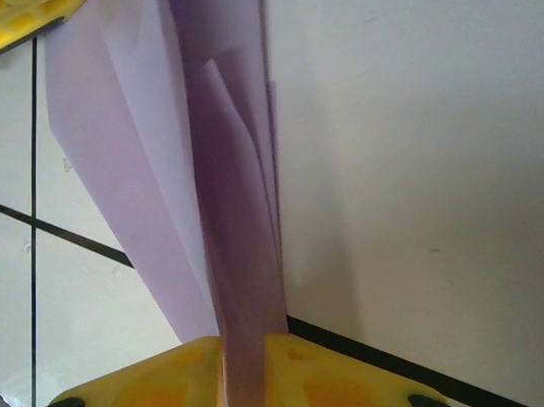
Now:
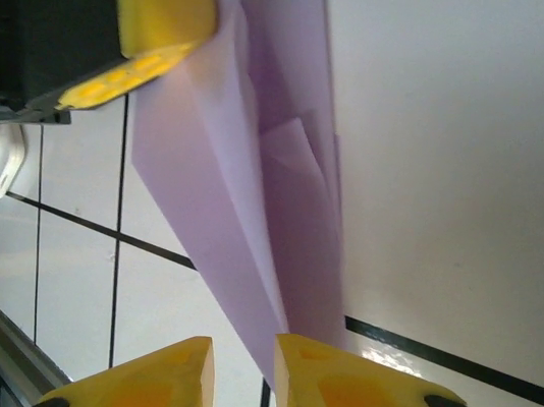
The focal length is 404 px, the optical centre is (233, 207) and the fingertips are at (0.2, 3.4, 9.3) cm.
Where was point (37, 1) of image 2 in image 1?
out of view
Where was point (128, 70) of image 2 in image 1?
out of view
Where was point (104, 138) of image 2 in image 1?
[13, 105]
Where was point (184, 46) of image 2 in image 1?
out of view
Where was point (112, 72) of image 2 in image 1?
out of view
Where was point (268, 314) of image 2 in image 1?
[205, 312]
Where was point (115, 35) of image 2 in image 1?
out of view
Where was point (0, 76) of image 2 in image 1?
out of view
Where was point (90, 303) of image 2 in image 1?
[8, 302]
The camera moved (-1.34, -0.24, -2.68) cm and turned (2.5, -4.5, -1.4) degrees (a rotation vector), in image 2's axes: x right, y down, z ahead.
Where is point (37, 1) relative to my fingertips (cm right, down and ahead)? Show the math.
Match in image 1: out of view, so can't triangulate
Depth by eye ≈ 12.2 cm
Right of the camera = (x − centre x) × depth / focal length = (37 − 233) × 12.2 / 404 = -5.9 cm
Down from the camera = (y − centre y) × depth / focal length = (1 − 207) × 12.2 / 404 = -6.2 cm
Offset = (right, down, depth) − fingertips = (-5.9, -6.2, 12.2) − (0.2, 3.4, 9.3) = (-6.1, -9.6, 2.9) cm
Is that point where the fingertips would close? no
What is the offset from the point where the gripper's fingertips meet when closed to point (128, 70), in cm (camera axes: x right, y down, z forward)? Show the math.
Match in image 1: out of view, so can't triangulate
Depth by eye ≈ 13.6 cm
Right of the camera = (x − centre x) × depth / focal length = (128 − 233) × 13.6 / 404 = -3.5 cm
Down from the camera = (y − centre y) × depth / focal length = (70 − 207) × 13.6 / 404 = -4.6 cm
Offset = (right, down, depth) − fingertips = (-3.5, -4.6, 13.6) − (0.2, 3.4, 9.3) = (-3.7, -8.0, 4.3) cm
Is that point where the fingertips would close? no
